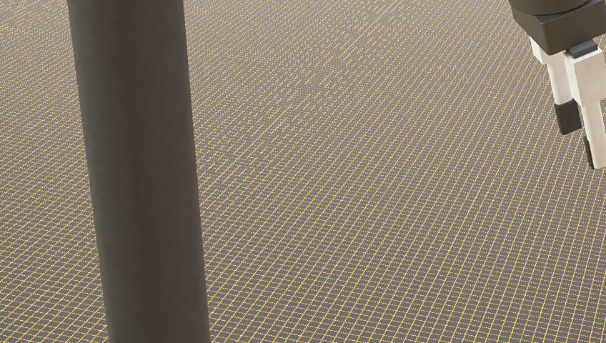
**Question:** distance from camera to pixel (3, 219)? Measure in feet.
**Answer:** around 5.4 ft

**Question:** How far would I have to move to get from pixel (89, 83) to pixel (223, 113) in a straight line? Measure in feet.
**Answer:** around 4.4 ft

**Question:** closer to camera: pixel (89, 83) or pixel (223, 113)?
**Answer:** pixel (89, 83)

**Question:** What's the camera-distance offset of pixel (375, 86) beyond pixel (84, 183)? Measure in feet.
**Answer:** around 1.4 ft

**Question:** How much distance separates the camera from pixel (204, 204)? Measure in feet.
**Answer:** around 5.6 ft

**Question:** what's the real distance pixel (204, 204) to pixel (84, 183)
Measure in feet.
**Answer:** around 0.6 ft

**Question:** what is distance of pixel (31, 178) to the camera
Measure in feet.
**Answer:** around 5.8 ft

